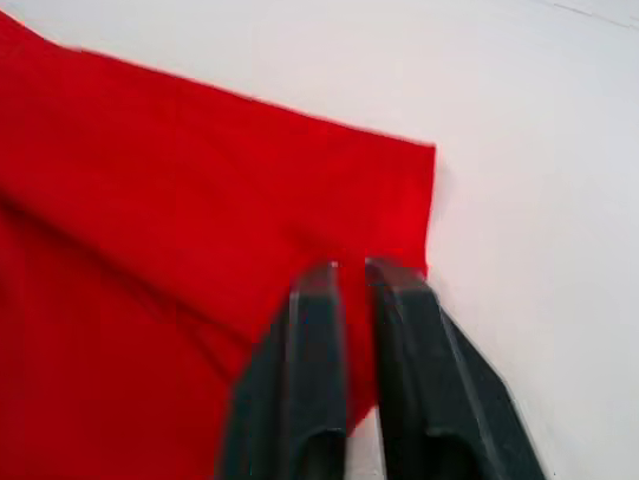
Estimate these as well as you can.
### Which is more close to camera, the surface at (423, 224) or the surface at (135, 58)? Use a full sentence.
Of the surface at (423, 224) and the surface at (135, 58), the lower depth value goes to the surface at (423, 224).

### Estimate depth: the surface at (547, 426). Use a full sentence.
Along the camera's viewing axis, the surface at (547, 426) is 0.102 m out.

### how far the surface at (547, 426) from the surface at (268, 128)
Use a full sentence.
The surface at (268, 128) lies at a distance from the surface at (547, 426) of about 0.124 m.

### Check if the surface at (268, 128) is closer to camera than the surface at (41, 296). Yes or no?
No

